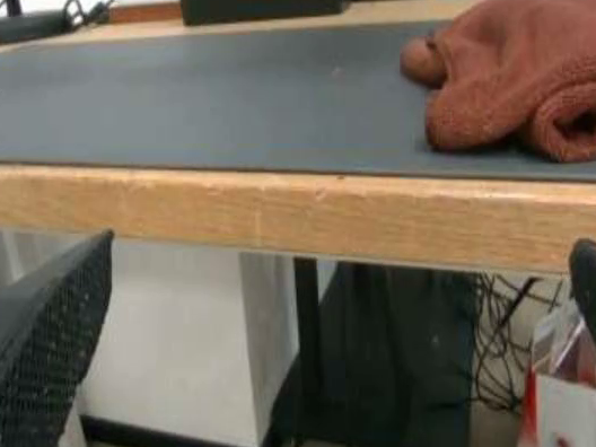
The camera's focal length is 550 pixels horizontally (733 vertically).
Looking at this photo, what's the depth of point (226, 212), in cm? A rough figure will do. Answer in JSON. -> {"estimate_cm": 25}
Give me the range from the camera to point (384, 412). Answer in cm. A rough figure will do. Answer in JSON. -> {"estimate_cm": 118}
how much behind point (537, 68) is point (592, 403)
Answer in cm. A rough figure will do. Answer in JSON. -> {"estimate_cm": 61}
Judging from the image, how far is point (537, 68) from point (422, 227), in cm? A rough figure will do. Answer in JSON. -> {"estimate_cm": 7}
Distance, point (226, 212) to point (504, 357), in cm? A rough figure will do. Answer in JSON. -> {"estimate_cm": 125}
